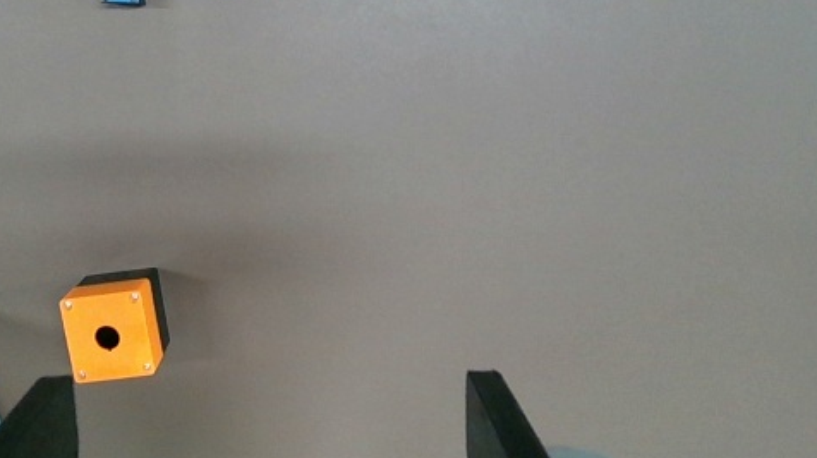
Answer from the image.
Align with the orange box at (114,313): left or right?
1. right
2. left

2

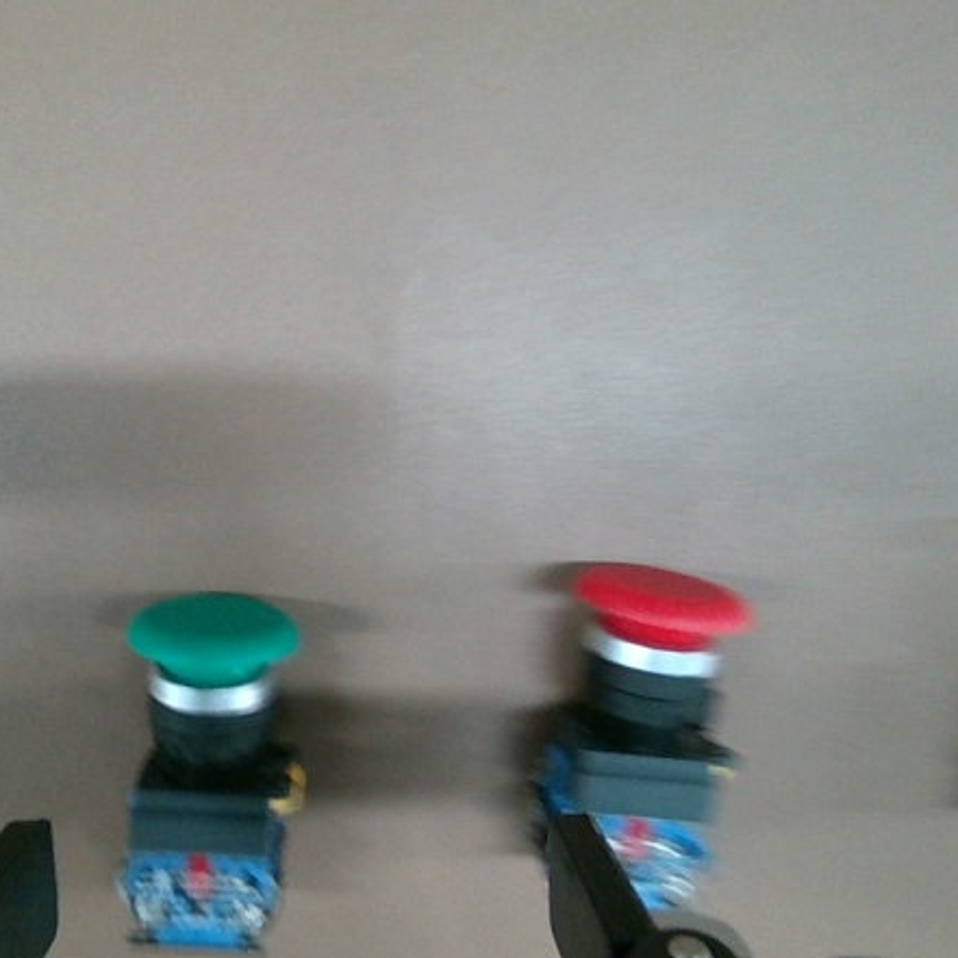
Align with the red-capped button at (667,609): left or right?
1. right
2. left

1

